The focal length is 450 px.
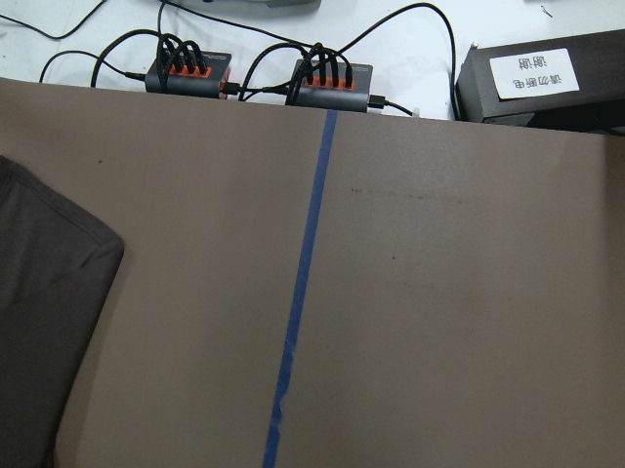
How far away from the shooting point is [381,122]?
0.425m

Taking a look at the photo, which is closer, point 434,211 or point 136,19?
point 434,211

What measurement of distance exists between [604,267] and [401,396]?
199 millimetres

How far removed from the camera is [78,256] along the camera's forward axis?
0.416m

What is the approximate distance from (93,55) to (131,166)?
0.257m

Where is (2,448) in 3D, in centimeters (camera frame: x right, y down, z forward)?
(-26.3, 18.2, 37.8)

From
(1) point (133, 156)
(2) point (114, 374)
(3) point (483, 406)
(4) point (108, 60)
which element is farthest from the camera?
(4) point (108, 60)

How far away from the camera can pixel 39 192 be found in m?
0.437

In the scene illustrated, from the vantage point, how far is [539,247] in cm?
38.3

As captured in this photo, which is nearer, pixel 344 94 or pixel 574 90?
pixel 574 90

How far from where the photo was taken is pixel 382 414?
360mm

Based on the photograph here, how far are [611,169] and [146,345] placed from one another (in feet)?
1.423

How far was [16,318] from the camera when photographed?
0.409 m

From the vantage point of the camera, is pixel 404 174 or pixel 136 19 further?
pixel 136 19

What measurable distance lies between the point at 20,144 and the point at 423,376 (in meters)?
0.444

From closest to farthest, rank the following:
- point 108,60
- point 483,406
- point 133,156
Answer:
point 483,406
point 133,156
point 108,60

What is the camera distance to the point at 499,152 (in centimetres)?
40.7

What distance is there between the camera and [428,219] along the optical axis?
0.398 meters

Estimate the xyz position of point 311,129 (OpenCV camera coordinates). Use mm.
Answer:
(-3, -99, 429)

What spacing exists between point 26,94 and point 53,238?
0.165 meters

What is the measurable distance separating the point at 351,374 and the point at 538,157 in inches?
9.95

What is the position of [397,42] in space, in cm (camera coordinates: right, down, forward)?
(10.4, -23.6, 56.0)

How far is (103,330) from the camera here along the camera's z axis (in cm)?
39.9
